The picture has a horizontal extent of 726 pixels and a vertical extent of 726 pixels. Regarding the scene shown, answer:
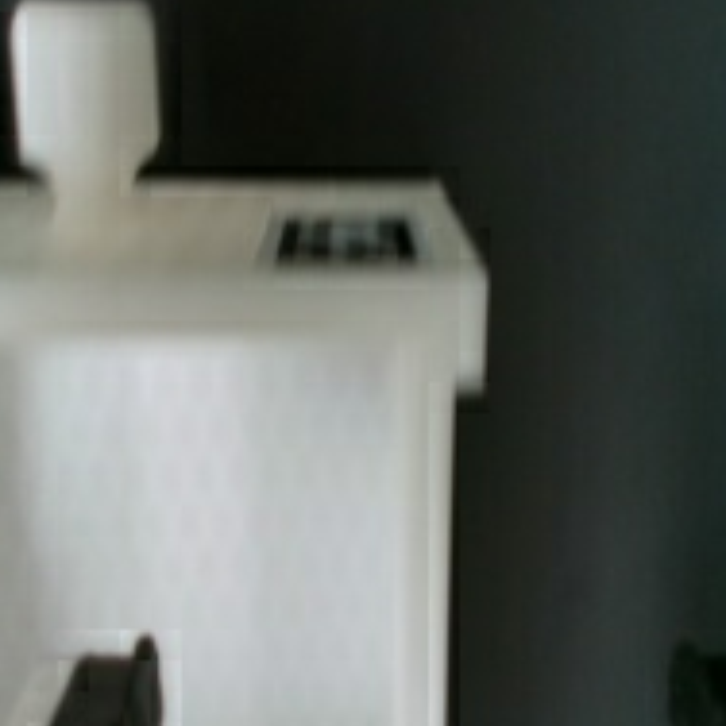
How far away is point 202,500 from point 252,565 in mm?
13

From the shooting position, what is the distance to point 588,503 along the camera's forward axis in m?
0.128

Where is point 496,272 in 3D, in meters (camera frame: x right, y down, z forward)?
(0.026, -0.010, 0.120)

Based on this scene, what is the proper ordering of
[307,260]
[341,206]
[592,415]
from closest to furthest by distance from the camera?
[307,260] → [341,206] → [592,415]

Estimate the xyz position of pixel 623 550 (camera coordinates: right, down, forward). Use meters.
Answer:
(0.056, 0.023, 0.130)

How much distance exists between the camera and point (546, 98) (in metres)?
0.115

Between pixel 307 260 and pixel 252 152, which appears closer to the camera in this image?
pixel 307 260

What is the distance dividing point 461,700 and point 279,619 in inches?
1.64

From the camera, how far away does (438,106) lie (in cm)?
11.4

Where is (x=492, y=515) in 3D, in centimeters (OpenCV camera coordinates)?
(2.7, 1.8, 12.8)

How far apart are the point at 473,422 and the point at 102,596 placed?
0.260ft

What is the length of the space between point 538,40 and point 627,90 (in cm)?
1.8

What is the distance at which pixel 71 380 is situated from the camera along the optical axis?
0.393ft

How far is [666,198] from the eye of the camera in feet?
0.389

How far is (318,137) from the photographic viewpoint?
0.115 m

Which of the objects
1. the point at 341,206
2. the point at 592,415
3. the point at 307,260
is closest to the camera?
the point at 307,260

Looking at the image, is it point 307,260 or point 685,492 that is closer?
point 307,260

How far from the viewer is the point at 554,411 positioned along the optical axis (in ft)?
0.409

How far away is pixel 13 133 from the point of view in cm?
11.3

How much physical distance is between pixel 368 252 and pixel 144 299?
3.0cm

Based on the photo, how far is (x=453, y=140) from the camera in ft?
0.379
